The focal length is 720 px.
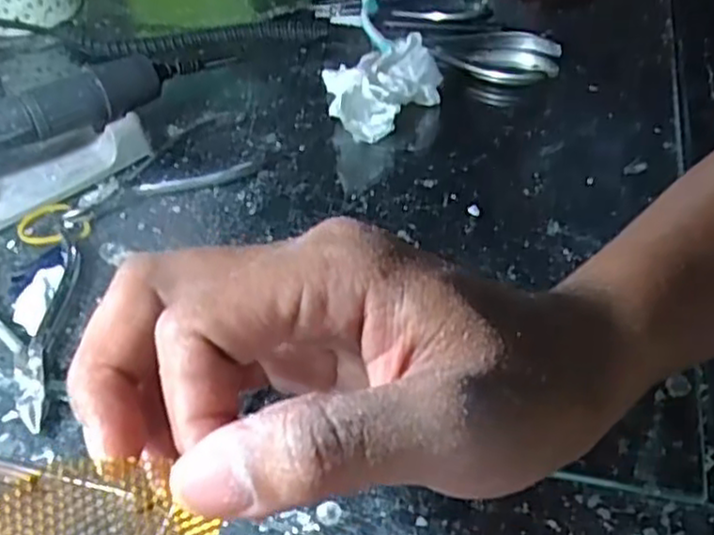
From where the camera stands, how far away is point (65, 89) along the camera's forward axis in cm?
38.6

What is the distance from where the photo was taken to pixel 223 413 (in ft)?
0.503

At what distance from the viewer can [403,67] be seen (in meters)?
0.427

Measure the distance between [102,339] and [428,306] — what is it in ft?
0.251

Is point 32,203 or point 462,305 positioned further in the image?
point 32,203

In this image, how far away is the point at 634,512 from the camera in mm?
248

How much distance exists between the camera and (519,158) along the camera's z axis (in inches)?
15.46

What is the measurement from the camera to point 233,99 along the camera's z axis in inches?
18.22

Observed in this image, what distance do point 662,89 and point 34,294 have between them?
36.5 centimetres

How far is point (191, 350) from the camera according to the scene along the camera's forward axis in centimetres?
15.2

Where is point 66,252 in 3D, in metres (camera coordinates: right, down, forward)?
(-0.148, -0.008, 0.365)

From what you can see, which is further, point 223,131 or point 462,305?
point 223,131

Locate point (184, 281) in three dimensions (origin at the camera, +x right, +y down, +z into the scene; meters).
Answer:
(-0.042, 0.003, 0.175)

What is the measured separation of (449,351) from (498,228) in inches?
8.07

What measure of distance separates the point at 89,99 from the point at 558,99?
268mm

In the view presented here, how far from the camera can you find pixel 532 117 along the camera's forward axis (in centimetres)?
41.5

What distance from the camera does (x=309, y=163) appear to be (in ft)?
1.331

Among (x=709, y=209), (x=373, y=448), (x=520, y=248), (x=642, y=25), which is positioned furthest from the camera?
(x=642, y=25)

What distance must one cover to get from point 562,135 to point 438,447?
0.301 metres

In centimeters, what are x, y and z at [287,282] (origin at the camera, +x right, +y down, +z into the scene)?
(-1.5, 0.3, 15.7)

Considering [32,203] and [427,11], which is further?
[427,11]

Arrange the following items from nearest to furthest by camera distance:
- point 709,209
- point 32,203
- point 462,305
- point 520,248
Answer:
point 462,305
point 709,209
point 520,248
point 32,203

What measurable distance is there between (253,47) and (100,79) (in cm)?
13.2
